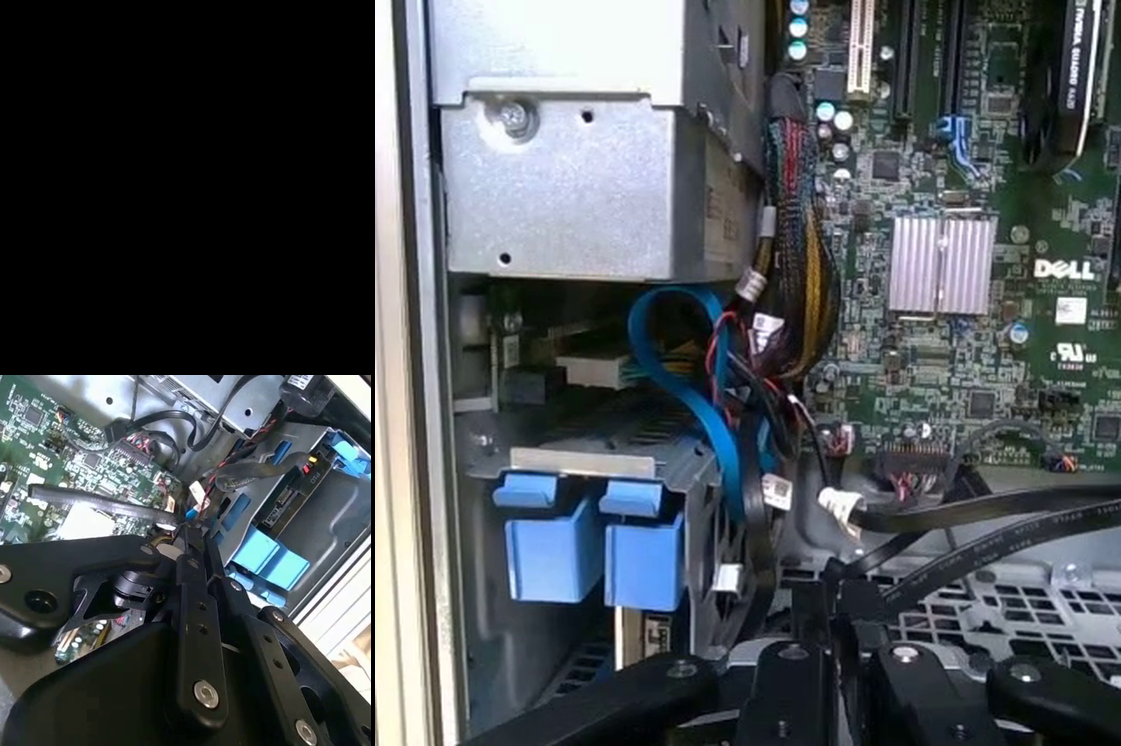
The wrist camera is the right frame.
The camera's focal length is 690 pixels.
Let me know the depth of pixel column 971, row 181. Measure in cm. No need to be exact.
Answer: 30 centimetres
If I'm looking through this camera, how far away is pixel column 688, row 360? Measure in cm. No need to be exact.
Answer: 27 centimetres
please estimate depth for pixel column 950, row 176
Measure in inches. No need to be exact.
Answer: 12 inches
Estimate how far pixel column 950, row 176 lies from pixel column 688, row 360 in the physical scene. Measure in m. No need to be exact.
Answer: 0.14 metres
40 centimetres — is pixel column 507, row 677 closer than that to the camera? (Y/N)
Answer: Y
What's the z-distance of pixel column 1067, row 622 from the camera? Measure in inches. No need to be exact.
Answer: 12 inches
